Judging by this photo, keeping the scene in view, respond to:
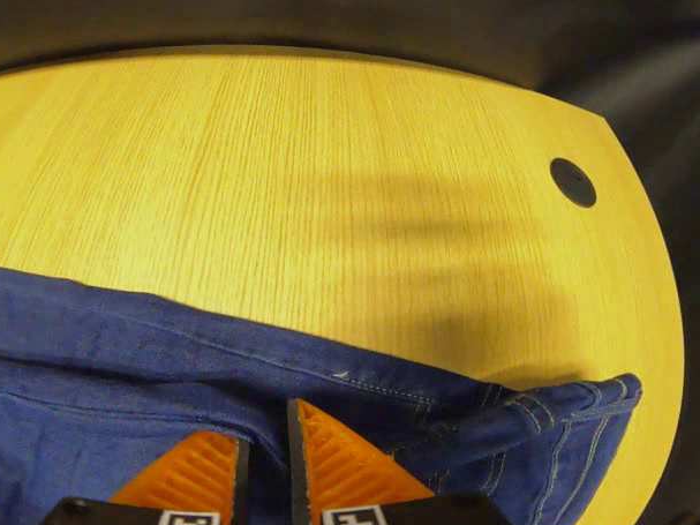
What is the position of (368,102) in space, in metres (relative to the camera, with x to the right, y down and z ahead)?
(0.022, -0.155, 0.294)

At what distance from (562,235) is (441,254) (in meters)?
0.130

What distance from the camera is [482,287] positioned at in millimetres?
237

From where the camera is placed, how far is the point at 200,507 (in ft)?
0.224

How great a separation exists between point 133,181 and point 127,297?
3.81 inches

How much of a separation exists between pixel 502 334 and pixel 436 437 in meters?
0.098

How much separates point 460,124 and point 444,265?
16.5 cm

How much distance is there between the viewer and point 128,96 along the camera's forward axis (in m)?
0.247

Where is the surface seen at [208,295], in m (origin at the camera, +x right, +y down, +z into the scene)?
(-0.078, 0.022, 0.194)

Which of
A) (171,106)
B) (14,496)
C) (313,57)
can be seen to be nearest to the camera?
(14,496)

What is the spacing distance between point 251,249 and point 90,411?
13.7cm

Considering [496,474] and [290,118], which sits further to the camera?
[290,118]

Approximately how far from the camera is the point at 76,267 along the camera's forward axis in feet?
0.592

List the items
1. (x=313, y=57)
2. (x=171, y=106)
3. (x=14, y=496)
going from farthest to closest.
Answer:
(x=313, y=57) → (x=171, y=106) → (x=14, y=496)

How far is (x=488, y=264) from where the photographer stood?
0.247 meters

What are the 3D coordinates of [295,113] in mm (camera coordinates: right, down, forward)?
(-38, -133, 270)

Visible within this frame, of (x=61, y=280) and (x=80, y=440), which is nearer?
(x=80, y=440)

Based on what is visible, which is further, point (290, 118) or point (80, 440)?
point (290, 118)

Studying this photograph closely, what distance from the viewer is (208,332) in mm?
177

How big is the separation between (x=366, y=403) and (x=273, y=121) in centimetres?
22.9

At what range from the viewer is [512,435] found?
16.0 cm

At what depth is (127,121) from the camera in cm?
23.5

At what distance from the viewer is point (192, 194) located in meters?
0.220
